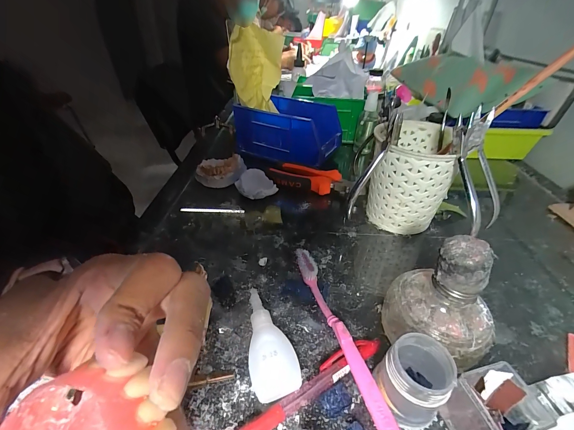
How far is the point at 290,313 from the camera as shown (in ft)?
0.812

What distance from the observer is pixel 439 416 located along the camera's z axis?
0.186 m

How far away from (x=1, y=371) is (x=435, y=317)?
0.233 meters

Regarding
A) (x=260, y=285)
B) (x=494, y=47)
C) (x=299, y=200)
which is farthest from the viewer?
(x=494, y=47)

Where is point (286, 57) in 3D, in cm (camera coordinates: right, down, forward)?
(-0.1, -67.1, 115.4)

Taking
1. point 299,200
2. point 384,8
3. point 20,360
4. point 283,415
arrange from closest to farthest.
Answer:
point 20,360, point 283,415, point 299,200, point 384,8

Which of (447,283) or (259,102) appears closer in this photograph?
(447,283)

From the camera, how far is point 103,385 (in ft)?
0.264

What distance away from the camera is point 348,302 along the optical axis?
0.848 ft

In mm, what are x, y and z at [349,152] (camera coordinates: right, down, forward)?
(126, -126, 547)

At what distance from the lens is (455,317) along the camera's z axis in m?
0.193

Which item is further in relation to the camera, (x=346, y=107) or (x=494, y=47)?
(x=494, y=47)

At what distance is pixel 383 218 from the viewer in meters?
0.337

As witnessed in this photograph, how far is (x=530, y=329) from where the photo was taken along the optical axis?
0.789 ft

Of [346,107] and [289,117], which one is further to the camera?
[346,107]

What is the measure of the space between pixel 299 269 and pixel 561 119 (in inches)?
20.54

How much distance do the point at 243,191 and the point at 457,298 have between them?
27.9cm

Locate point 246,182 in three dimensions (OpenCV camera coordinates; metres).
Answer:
(-0.060, -0.048, 0.400)

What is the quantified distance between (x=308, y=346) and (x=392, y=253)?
19.0 centimetres

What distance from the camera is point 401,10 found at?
4.303 ft

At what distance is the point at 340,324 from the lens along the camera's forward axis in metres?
0.219

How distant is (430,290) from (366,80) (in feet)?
1.854

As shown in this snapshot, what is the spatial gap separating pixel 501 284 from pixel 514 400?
155 millimetres
